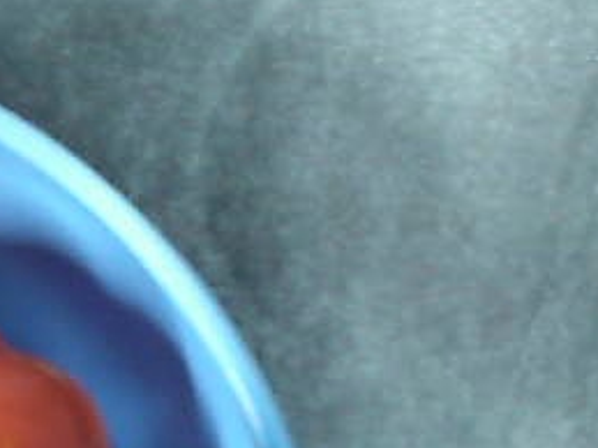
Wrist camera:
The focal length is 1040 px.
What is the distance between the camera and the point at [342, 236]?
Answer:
roughly 6.5 inches
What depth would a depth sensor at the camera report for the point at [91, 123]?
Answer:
roughly 6.9 inches
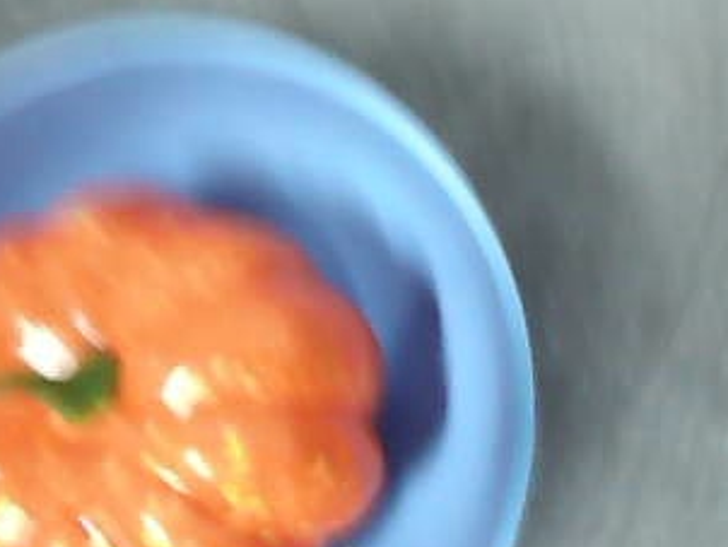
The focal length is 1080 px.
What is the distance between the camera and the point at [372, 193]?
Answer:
roughly 8.5 inches
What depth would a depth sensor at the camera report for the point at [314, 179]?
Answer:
roughly 8.8 inches
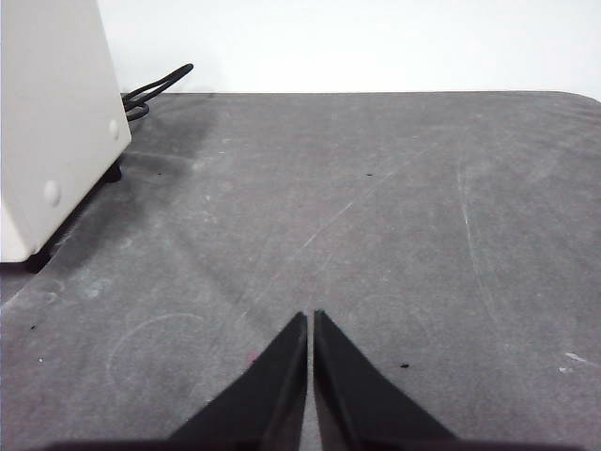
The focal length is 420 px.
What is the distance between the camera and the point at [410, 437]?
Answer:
roughly 2.6 inches
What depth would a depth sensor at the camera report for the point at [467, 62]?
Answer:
roughly 25.6 inches
